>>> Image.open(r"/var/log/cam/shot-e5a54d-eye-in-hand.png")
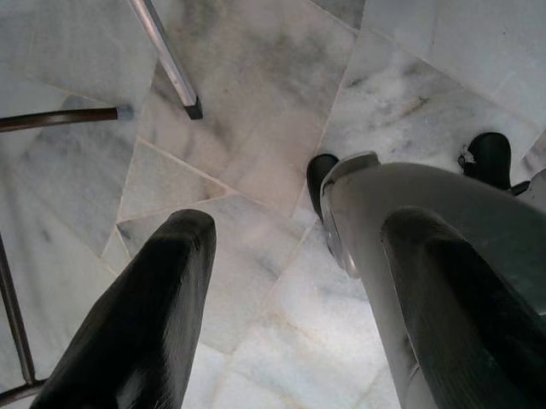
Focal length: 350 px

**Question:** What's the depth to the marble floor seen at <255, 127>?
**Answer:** It's 59.2 cm away.

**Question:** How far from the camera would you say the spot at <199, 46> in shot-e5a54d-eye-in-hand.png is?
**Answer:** 57.3 cm or so.

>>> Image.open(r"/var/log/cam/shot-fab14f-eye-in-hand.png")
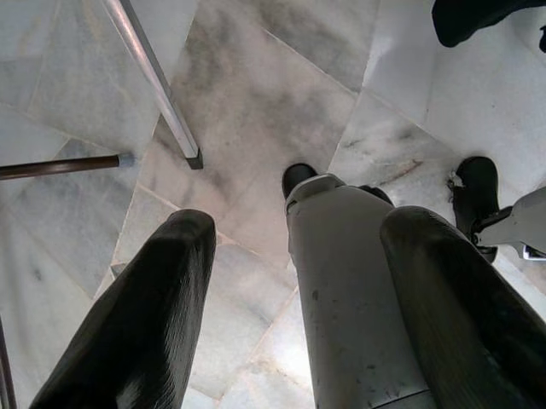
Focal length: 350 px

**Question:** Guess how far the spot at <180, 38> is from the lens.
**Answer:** That's 57.6 cm.

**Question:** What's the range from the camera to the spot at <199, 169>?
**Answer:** Estimated at 60.7 cm.

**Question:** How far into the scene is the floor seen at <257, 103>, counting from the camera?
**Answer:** I'd estimate 58.7 cm.

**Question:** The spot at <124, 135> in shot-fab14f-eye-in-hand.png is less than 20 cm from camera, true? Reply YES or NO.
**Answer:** NO

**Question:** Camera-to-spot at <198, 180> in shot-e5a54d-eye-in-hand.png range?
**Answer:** Its depth is about 61.5 cm.

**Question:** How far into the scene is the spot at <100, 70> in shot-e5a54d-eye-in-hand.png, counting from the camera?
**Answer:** I'd say 59.5 cm.

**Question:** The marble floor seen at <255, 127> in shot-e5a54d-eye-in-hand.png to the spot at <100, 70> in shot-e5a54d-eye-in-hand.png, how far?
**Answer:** About 28.7 cm apart.

